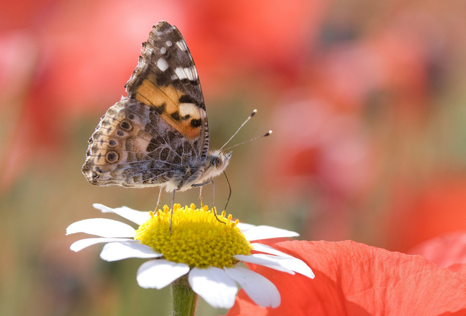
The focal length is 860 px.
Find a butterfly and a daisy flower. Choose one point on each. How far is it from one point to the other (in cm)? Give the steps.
Butterfly: at (157, 124), depth ~ 19.1 cm
Daisy flower: at (193, 253), depth ~ 15.4 cm
Gap in the image plane ~ 2.6 cm
Depth gap = 19.1 - 15.4 = 3.7 cm
Straight-line distance = sqrt(gap in the image plane**2 + depth gap**2) = sqrt(2.6**2 + 3.7**2) = 4.5 cm
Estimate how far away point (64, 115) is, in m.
0.23
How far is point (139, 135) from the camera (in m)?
0.19
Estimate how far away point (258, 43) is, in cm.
25.7
